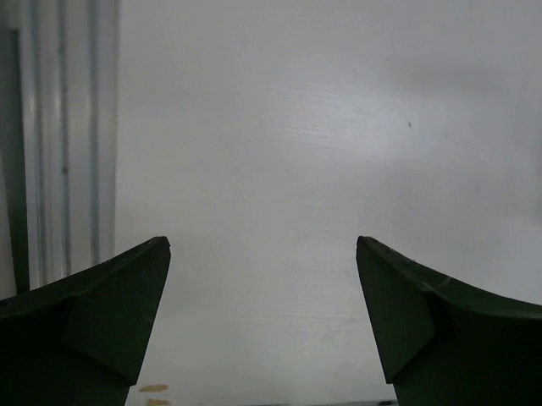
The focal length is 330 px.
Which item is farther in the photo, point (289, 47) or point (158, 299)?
point (289, 47)

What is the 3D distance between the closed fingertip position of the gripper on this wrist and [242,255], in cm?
22.4

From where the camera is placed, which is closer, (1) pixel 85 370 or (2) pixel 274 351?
(1) pixel 85 370

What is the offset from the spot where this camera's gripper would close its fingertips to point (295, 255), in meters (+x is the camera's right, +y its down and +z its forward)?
(0.030, 0.037, 0.226)

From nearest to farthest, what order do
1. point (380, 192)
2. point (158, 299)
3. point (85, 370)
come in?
1. point (85, 370)
2. point (158, 299)
3. point (380, 192)

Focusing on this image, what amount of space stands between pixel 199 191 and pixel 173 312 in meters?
0.14

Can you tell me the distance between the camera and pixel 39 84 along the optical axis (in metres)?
0.34

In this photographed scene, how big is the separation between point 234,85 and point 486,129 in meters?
0.30

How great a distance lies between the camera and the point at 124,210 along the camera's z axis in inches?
13.61

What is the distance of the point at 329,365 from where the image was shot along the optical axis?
40.1 centimetres

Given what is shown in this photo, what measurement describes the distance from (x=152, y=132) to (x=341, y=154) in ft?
0.67

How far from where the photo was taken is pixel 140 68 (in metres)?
0.33

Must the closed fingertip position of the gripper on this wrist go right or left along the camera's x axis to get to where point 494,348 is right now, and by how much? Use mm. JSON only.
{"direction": "right", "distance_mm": 44}

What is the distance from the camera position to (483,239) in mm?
406

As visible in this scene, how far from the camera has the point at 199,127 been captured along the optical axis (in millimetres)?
345

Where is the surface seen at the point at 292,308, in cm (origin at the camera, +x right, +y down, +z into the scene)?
(2.2, 11.7, 38.4)

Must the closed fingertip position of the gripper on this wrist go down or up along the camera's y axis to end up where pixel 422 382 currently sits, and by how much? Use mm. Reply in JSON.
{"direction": "down", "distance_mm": 29}

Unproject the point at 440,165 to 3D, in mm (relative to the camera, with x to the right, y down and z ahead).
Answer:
(196, -50, 385)

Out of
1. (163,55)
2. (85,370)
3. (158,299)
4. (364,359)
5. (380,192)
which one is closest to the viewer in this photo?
(85,370)

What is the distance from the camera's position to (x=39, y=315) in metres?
0.07

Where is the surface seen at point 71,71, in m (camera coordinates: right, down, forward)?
(-0.204, -0.138, 0.331)

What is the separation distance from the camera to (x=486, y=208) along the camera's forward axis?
0.40m

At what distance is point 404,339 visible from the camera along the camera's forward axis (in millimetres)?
95

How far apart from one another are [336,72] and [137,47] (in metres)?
0.21

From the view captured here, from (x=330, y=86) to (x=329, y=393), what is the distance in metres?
0.36

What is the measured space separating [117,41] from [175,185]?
152 millimetres

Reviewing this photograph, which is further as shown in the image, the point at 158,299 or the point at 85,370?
the point at 158,299
